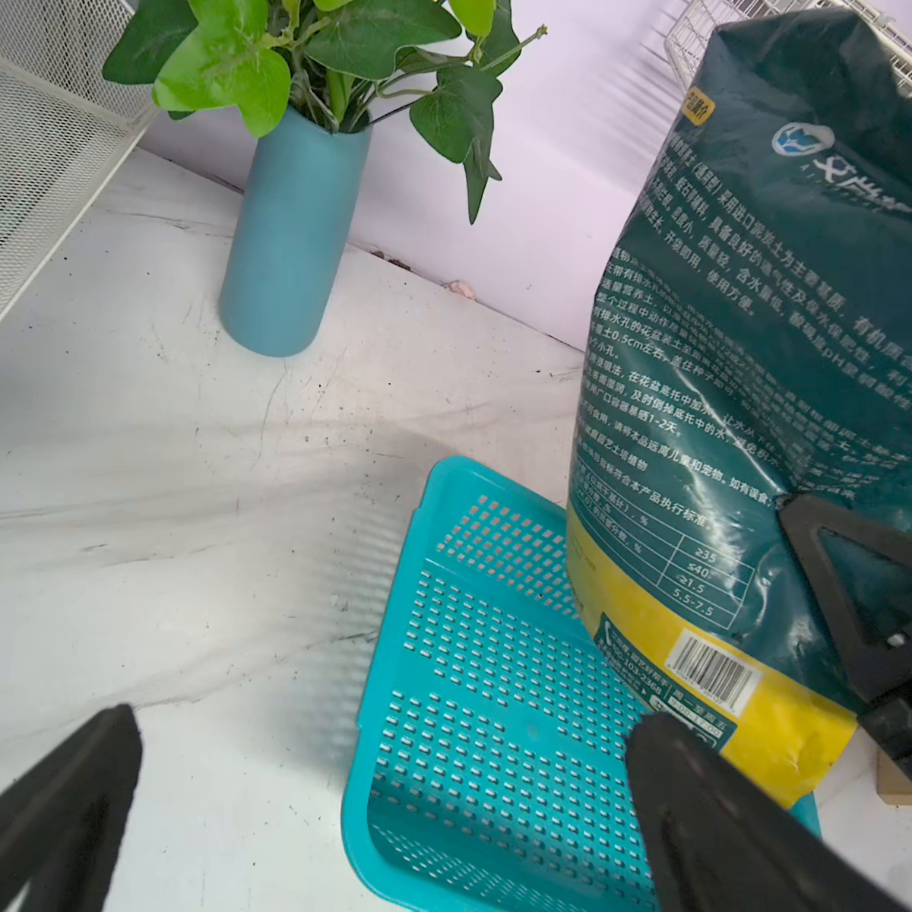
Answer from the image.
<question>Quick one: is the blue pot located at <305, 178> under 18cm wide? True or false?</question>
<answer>true</answer>
